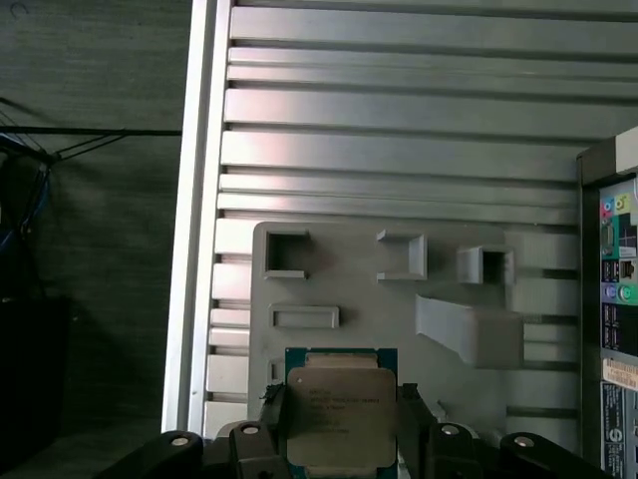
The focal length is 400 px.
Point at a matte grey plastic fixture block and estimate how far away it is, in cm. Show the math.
Location: (483, 334)
Edges: (464, 361), (473, 307)
Size in pixels = √((473 − 464)² + (361 − 307)²) = 55 px
Physical size ≈ 2.8 cm
Distance from the camera = focal length × physical size / size in pixels = 400 × 2.8 / 55 = 20.4 cm
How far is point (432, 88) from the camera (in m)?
0.355
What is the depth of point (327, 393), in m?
0.153
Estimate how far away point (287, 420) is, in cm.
15.1
